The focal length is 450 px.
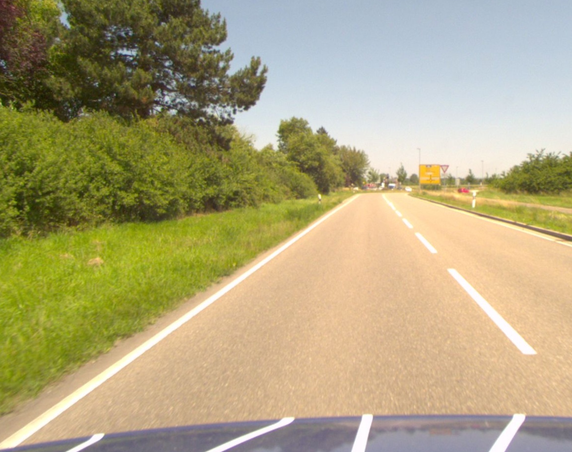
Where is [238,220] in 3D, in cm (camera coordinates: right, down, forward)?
(-176, -29, 1960)

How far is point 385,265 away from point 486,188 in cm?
6347

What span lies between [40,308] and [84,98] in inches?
720

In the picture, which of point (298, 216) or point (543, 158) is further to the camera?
point (543, 158)

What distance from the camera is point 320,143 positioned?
66836 millimetres

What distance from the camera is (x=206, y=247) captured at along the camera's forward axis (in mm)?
12199

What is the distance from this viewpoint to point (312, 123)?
68.4m

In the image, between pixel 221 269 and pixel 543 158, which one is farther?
pixel 543 158

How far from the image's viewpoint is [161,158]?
16758 mm

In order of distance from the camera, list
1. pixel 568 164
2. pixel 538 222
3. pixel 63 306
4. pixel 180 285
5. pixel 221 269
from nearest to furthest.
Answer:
pixel 63 306 < pixel 180 285 < pixel 221 269 < pixel 538 222 < pixel 568 164

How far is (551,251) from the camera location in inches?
390

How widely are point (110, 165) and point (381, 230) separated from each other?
345 inches

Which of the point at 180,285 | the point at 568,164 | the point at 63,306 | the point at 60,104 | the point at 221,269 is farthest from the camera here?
the point at 568,164

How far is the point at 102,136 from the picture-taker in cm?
1494

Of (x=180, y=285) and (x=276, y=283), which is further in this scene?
(x=276, y=283)

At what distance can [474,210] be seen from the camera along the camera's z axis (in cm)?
2353

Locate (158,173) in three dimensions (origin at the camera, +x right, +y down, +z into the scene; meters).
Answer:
(-3.98, -1.77, 15.65)

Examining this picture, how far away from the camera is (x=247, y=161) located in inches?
1144

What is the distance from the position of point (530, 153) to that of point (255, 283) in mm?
69667

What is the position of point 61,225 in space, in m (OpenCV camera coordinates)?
(-5.56, -0.09, 12.88)

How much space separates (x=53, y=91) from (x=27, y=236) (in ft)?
34.7

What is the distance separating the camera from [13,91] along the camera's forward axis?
20.9 meters

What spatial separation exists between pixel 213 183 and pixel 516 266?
1522cm
